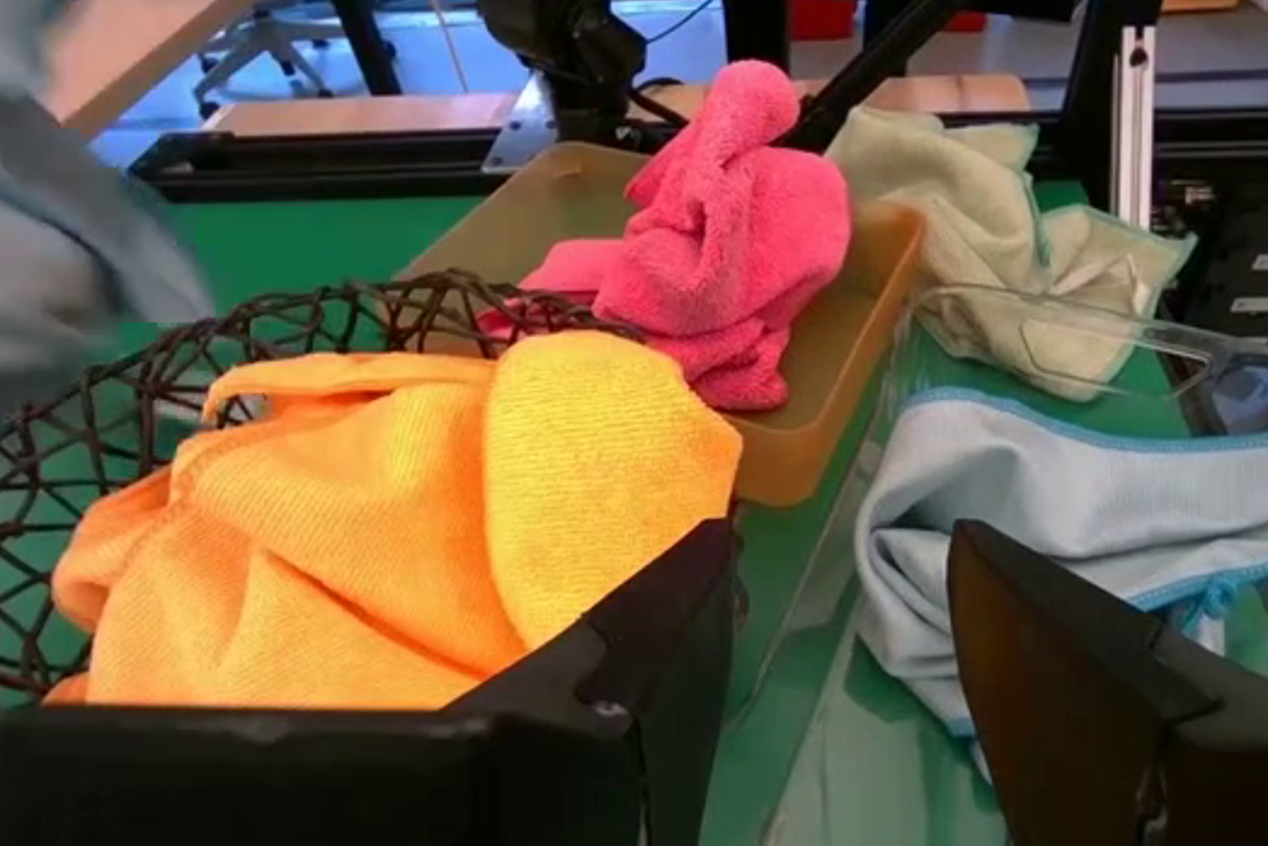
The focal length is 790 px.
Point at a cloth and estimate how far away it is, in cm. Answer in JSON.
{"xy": [369, 539], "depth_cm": 24.3}
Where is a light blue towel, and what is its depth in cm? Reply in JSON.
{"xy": [1179, 519], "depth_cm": 28.8}
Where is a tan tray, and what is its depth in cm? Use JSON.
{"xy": [558, 202], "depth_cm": 52.0}
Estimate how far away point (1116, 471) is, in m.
0.307
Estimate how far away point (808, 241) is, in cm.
41.9
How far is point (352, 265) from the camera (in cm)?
54.9
